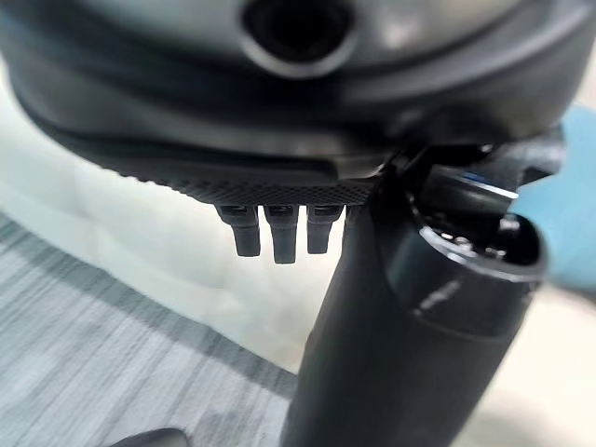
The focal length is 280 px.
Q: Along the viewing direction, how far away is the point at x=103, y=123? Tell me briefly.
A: 57mm, roughly.
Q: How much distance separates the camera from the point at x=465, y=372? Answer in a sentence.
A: I'd say 65mm.
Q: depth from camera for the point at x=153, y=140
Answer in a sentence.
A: Its depth is about 60mm.
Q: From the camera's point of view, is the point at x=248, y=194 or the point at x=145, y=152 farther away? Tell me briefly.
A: the point at x=248, y=194
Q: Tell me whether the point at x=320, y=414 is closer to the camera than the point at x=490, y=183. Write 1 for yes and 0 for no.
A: 0
